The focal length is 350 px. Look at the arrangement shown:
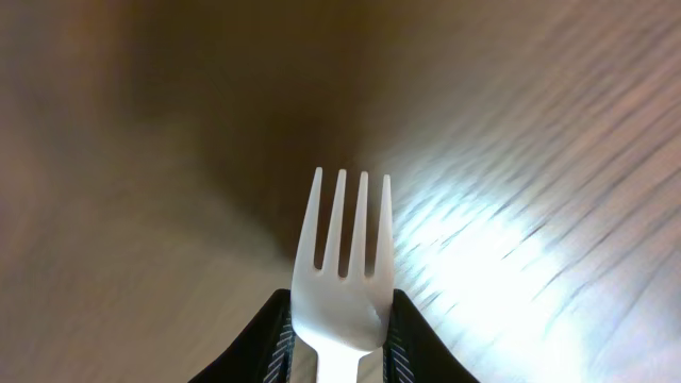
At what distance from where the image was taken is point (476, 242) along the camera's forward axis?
9.8 centimetres

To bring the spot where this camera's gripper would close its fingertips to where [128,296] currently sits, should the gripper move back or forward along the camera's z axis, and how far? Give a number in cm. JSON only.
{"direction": "forward", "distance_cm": 2.1}

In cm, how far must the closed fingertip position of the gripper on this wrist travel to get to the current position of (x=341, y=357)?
1.1

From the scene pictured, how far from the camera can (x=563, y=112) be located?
0.267 ft

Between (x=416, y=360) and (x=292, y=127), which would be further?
(x=292, y=127)

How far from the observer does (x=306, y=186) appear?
94 mm

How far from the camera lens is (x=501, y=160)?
0.087 meters

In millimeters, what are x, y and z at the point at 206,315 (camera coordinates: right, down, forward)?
(-45, 43, 117)

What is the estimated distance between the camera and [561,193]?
0.090m

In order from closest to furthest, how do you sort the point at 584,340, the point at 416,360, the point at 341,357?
1. the point at 416,360
2. the point at 341,357
3. the point at 584,340

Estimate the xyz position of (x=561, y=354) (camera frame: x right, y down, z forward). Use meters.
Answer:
(0.075, 0.055, 0.115)

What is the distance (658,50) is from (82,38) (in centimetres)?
13.0

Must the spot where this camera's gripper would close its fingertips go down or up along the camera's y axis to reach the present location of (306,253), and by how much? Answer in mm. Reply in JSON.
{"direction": "up", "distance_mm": 19}

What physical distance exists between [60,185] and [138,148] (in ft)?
0.095

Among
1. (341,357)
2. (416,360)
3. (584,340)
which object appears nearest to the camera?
(416,360)

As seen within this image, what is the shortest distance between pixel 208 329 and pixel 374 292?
0.069m

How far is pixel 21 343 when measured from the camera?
0.129 meters

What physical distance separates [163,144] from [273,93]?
0.034 meters

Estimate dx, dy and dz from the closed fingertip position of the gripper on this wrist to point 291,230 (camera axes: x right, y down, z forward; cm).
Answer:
(-1.3, -2.3, 0.6)

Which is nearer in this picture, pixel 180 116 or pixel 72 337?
pixel 180 116

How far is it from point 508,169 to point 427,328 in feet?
0.148

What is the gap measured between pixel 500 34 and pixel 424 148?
3.0 centimetres

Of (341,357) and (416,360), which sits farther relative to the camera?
(341,357)

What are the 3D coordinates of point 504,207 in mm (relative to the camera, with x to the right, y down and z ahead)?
(45, 5, 93)

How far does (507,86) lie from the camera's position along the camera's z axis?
0.080m

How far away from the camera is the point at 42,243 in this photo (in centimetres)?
10.8

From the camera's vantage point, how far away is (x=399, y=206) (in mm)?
95
